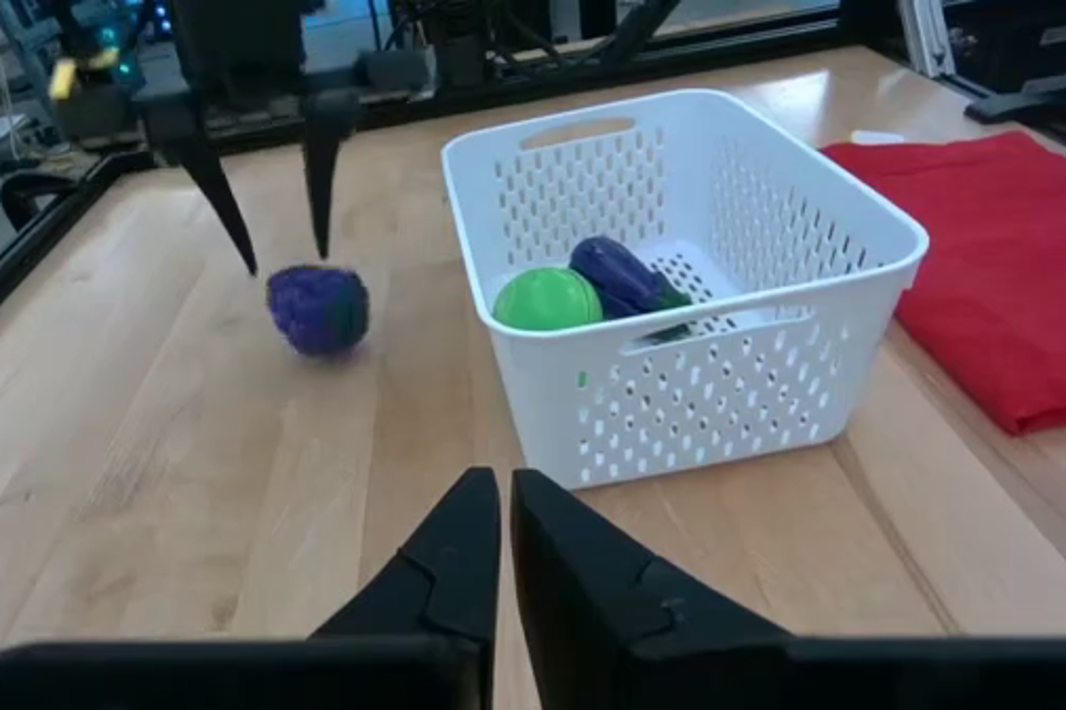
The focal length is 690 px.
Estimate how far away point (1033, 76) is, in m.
0.604
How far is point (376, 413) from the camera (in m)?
0.329
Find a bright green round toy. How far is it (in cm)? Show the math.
Position in the image: (546, 302)
Edges: (498, 299), (599, 299)
Apparent span = 599 - 498 = 101 px
Actual span: about 4.5 cm
Distance from the camera = focal length * actual span / apparent span = 690 * 4.5 / 101 = 30.7 cm
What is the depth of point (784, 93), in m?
0.539
